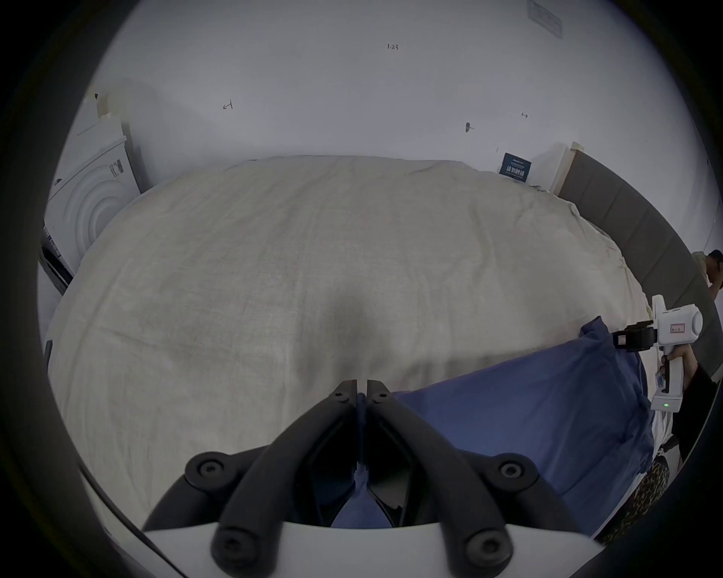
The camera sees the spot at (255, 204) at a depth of 40 cm.
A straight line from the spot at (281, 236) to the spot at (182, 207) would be 39 cm long.
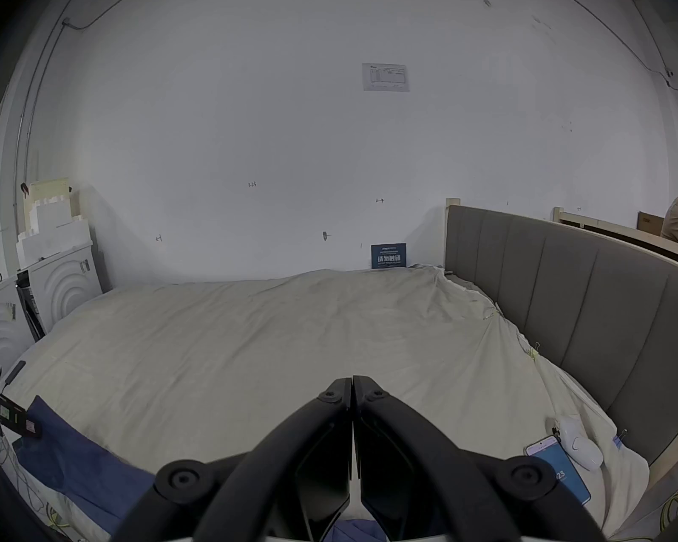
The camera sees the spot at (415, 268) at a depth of 109 cm.
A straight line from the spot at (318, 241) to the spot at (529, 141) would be 135 cm long.
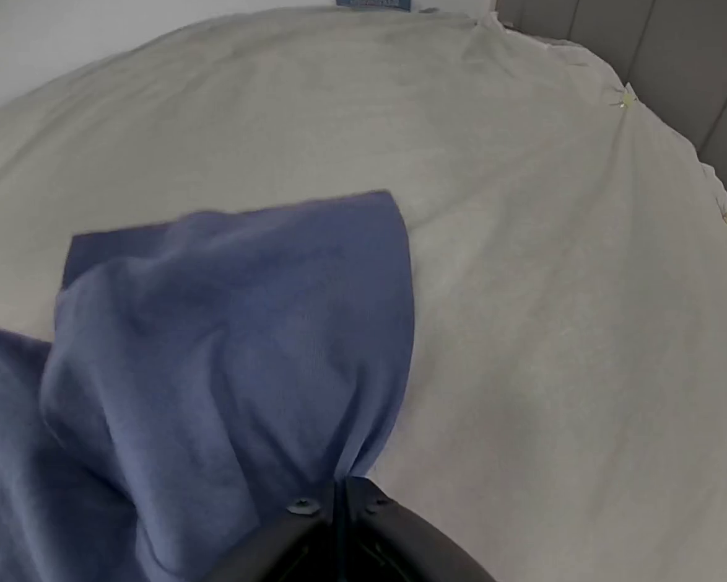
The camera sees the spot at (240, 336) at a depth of 12 cm.
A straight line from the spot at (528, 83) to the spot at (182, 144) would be 32 cm long.
